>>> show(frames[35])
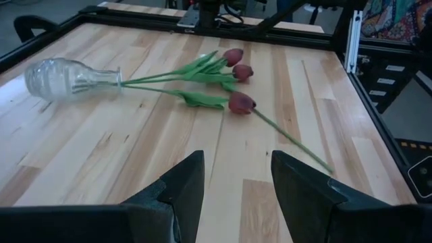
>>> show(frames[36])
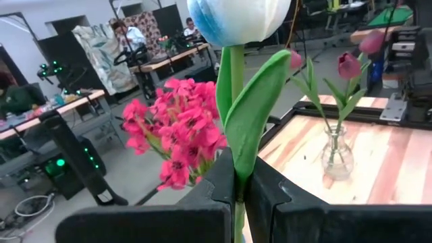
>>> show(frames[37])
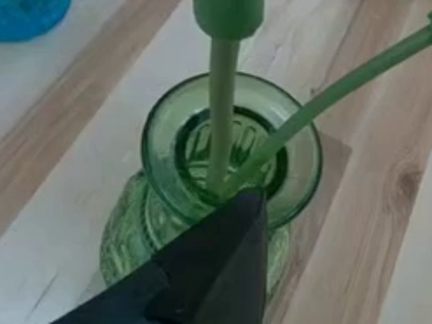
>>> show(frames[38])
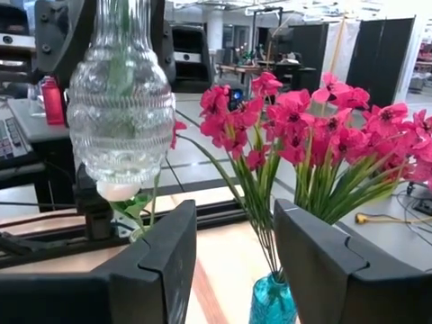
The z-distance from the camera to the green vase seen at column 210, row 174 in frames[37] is 15.0 cm.
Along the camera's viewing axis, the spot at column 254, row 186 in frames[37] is 15.5 cm out.
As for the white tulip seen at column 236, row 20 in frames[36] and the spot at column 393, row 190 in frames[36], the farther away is the spot at column 393, row 190 in frames[36].
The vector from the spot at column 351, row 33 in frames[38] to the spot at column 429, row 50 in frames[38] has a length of 126.3 cm.
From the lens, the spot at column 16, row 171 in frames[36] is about 208.9 cm away.
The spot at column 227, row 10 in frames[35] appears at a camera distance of 60.9 cm.
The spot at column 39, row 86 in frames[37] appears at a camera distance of 30.6 cm.
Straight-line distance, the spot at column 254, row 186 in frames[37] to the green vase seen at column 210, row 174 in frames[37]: 1.3 cm.
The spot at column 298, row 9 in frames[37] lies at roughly 35.5 cm from the camera.
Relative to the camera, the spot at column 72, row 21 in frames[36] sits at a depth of 345.1 cm.
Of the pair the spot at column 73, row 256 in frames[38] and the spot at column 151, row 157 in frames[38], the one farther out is the spot at column 73, row 256 in frames[38].
